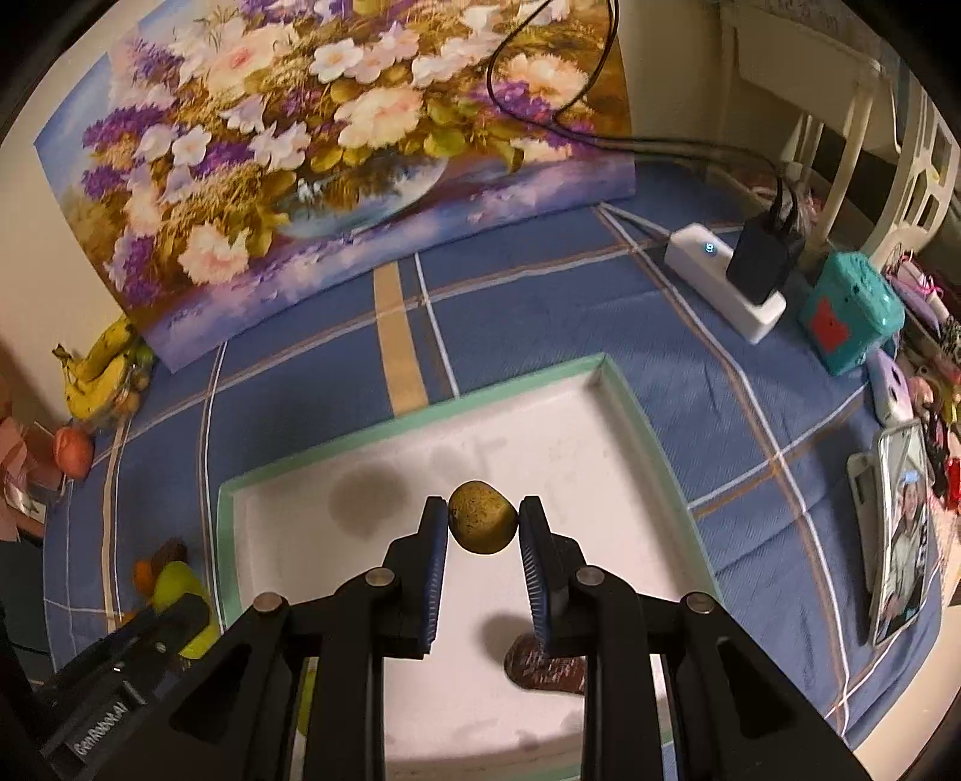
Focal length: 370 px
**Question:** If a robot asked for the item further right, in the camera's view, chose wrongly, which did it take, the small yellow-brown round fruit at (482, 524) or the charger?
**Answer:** The small yellow-brown round fruit

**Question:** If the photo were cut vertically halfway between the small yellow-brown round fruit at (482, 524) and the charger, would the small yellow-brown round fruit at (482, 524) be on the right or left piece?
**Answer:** Left

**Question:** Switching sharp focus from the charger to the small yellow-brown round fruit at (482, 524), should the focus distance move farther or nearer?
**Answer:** Nearer

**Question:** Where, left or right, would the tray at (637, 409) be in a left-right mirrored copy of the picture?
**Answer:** Left

